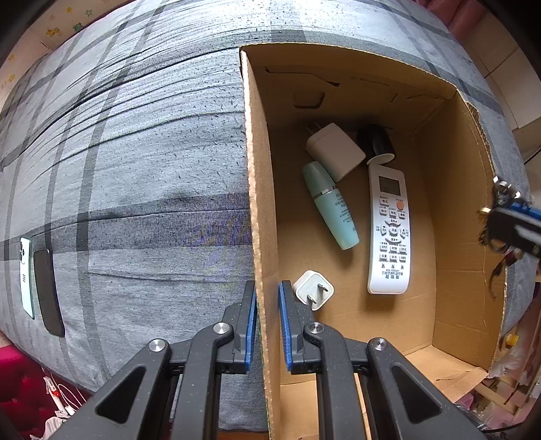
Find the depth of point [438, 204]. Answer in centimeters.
19.2cm.

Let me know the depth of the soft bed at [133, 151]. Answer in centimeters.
It's 22.4cm away.

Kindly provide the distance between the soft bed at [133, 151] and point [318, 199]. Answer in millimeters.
Around 237mm.

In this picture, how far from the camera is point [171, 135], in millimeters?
225mm, roughly.

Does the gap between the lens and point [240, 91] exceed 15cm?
Yes.

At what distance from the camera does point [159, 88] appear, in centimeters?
Estimated at 24.0cm.

